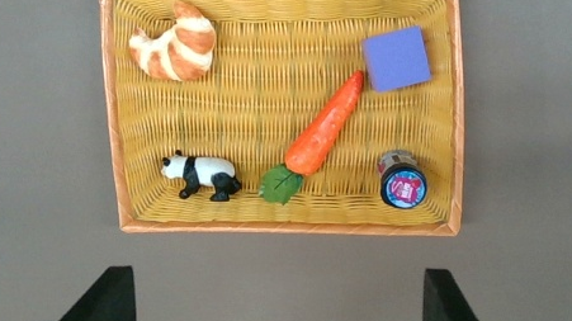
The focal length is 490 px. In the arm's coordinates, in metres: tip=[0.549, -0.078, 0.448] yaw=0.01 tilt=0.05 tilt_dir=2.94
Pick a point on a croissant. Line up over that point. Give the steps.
Croissant: pixel (180, 55)
Where the gripper would land: (318, 137)
Error right in the picture ≈ -0.155 m
Error up in the picture ≈ 0.099 m
Picture right, in the arm's axes = (cos(yaw), sin(yaw)) = (cos(0.01), sin(0.01)) = (1.000, 0.010)
Picture up, in the arm's axes = (-sin(yaw), cos(yaw)) = (-0.010, 1.000)
Move = error right * picture right + error up * picture up = -0.155 * (1.000, 0.010) + 0.099 * (-0.010, 1.000) = (-0.156, 0.097) m
New position = tip + move = (0.549, -0.078) + (-0.156, 0.097) = (0.393, 0.019) m
Length of the move = sqrt((-0.156)^2 + 0.097^2) = 0.184 m
Lined up to begin with (within 0.02 m)? 0.184 >= 0.02, so no
